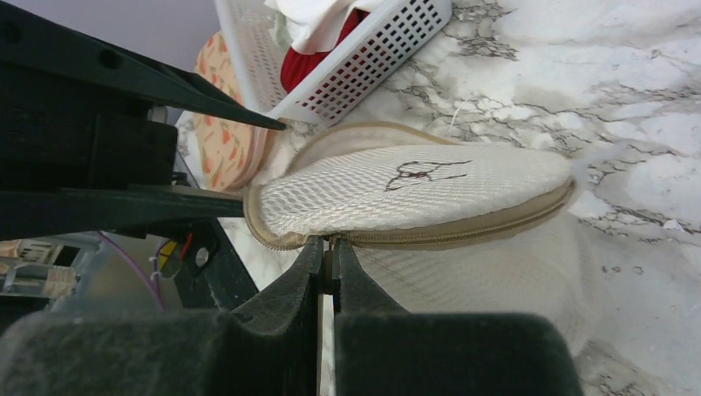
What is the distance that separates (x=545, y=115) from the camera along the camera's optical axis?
12.71 inches

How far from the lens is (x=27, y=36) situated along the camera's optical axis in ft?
0.469

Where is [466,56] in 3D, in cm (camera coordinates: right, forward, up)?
(11.9, 38.7, 14.6)

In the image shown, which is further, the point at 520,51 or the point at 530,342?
the point at 520,51

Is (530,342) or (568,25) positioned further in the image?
(568,25)

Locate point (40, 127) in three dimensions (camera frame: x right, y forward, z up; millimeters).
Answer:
(-135, 161, 31)

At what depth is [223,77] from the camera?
609 millimetres

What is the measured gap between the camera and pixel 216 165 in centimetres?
57.8

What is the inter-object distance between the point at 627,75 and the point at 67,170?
38.0 centimetres

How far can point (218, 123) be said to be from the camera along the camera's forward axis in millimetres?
597

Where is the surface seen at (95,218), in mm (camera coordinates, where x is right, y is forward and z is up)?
(-115, 167, -9)

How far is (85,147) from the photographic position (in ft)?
0.587

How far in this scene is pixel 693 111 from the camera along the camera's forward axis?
0.861ft

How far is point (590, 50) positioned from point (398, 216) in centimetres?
27.3

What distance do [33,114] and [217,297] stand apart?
15.82 inches

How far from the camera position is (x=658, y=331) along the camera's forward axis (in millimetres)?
242

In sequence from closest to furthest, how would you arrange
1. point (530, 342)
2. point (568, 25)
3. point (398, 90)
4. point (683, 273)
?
1. point (530, 342)
2. point (683, 273)
3. point (568, 25)
4. point (398, 90)

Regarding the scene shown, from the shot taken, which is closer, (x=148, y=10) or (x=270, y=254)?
(x=270, y=254)

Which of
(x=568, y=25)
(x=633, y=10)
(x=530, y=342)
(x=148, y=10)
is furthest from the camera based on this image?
(x=148, y=10)

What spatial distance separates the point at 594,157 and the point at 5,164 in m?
0.362

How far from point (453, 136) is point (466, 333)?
0.357 m

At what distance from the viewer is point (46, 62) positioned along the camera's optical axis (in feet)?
0.486

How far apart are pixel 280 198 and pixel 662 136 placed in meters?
0.276
